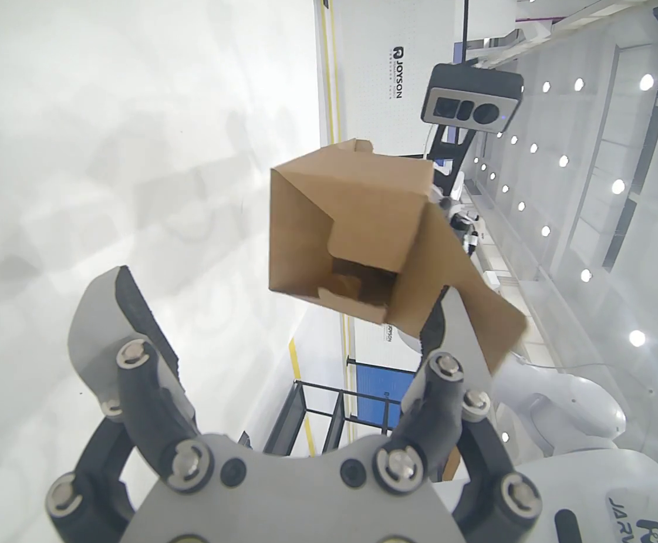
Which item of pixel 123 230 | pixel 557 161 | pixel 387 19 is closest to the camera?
pixel 123 230

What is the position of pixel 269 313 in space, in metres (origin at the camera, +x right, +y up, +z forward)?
(-0.094, -0.066, 0.442)

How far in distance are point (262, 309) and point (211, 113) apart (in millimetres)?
262

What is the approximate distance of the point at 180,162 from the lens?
0.23 m

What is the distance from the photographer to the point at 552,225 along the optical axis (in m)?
5.00

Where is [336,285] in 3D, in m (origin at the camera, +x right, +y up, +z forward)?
(0.004, -0.009, 0.181)

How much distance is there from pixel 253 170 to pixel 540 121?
21.909 ft

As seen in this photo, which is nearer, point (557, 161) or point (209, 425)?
point (209, 425)

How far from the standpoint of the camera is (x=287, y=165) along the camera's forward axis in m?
0.15

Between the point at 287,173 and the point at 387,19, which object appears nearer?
the point at 287,173

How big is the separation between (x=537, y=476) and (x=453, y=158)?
41.4 centimetres

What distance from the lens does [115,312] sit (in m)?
0.08

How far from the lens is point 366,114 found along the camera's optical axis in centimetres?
272.2

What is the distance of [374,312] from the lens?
6.90 inches

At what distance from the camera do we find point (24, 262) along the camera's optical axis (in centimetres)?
12.2

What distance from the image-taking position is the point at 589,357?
4016 millimetres

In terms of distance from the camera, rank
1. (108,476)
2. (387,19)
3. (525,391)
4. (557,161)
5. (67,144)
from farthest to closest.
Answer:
(557,161) > (387,19) > (525,391) > (67,144) > (108,476)

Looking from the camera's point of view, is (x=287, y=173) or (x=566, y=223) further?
(x=566, y=223)

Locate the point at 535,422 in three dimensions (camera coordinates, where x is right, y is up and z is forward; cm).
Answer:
(36.9, -26.9, 51.5)

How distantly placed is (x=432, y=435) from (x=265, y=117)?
15.71 inches

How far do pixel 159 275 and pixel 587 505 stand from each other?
504mm

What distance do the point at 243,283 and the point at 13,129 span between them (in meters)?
0.26

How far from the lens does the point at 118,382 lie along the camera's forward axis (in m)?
0.06
